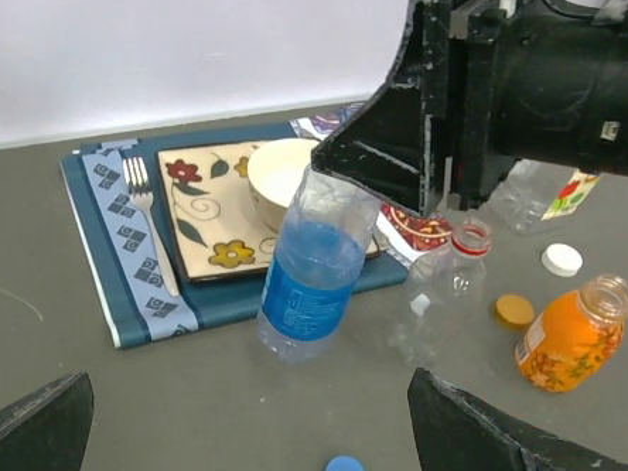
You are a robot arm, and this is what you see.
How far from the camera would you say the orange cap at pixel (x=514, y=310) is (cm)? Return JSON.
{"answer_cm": 56.1}
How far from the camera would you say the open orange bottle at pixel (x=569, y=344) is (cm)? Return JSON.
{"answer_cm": 46.6}
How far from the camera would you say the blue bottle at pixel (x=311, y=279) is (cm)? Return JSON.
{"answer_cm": 36.1}
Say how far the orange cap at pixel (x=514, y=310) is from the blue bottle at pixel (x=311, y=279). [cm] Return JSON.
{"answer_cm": 30.7}
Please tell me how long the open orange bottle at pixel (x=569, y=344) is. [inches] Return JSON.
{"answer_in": 4.7}
